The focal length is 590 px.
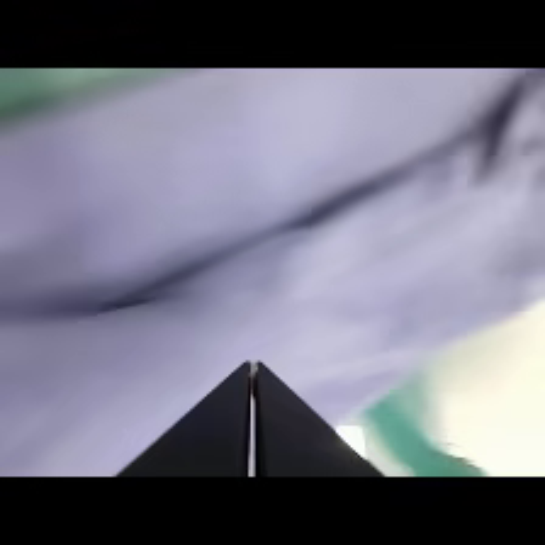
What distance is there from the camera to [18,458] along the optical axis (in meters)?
0.208

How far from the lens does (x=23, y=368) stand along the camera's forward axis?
20.3 centimetres

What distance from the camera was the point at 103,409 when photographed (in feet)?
0.738

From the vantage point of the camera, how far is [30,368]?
0.669ft

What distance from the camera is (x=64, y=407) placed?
0.706 feet

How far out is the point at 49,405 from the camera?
0.694 ft

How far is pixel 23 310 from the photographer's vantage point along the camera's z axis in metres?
0.197

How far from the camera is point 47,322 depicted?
0.204m

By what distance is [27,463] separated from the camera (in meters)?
0.211
